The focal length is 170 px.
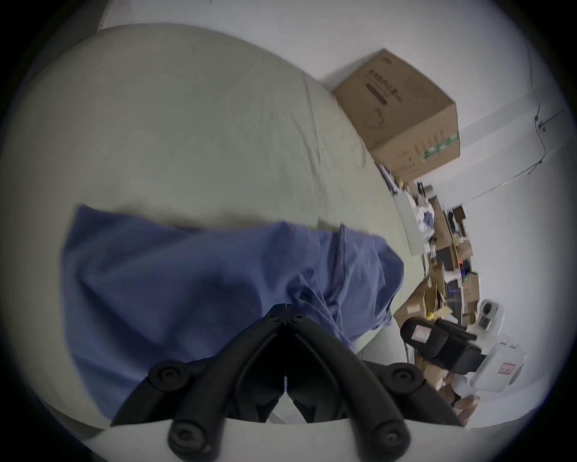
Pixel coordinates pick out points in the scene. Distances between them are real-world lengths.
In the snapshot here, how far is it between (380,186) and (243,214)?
53.4 cm

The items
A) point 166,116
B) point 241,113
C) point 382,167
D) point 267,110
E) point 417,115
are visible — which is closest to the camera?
point 166,116

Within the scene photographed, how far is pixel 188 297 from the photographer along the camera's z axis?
4.23 inches

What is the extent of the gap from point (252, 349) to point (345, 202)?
0.986 feet

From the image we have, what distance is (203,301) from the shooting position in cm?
11.3

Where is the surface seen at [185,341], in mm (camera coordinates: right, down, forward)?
(-78, 83, 97)

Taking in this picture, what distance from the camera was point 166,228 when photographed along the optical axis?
0.111 metres

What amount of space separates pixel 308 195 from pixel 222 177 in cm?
12.8

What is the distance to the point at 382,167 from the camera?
2.207 ft

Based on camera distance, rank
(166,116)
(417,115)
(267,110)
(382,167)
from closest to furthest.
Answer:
(166,116) < (267,110) < (417,115) < (382,167)

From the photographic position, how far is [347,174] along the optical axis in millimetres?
371

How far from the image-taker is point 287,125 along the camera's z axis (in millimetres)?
289

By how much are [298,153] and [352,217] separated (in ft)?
0.514

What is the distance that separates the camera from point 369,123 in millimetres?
653

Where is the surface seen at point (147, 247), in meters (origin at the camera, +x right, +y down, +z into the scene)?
(-0.106, 0.012, 0.099)

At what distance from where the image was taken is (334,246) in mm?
212

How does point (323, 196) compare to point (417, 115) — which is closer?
point (323, 196)

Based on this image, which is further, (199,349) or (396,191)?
(396,191)

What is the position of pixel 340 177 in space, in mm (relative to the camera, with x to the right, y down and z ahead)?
(110, -117, 342)

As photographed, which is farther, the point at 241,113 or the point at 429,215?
the point at 429,215

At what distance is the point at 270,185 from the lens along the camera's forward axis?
20.8cm

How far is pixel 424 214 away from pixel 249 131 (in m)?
1.101

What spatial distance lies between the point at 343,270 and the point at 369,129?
30.23 inches
